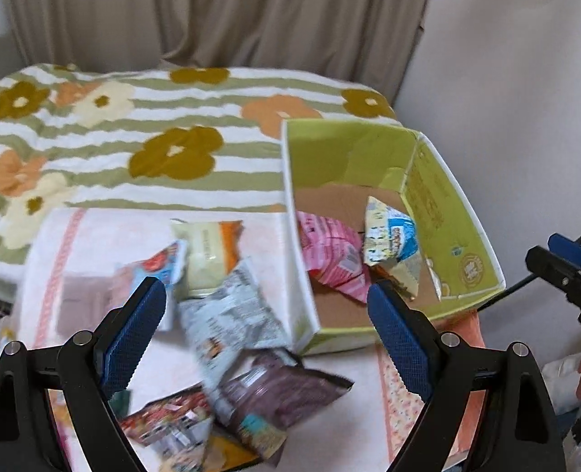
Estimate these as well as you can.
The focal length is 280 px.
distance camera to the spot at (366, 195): 48.9 cm
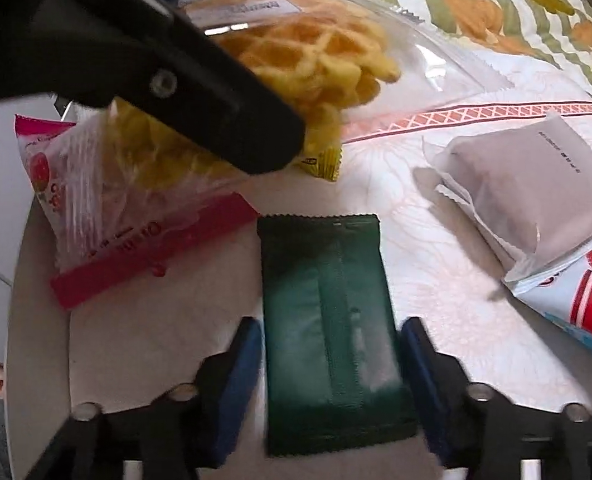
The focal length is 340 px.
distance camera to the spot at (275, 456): 9.7 cm
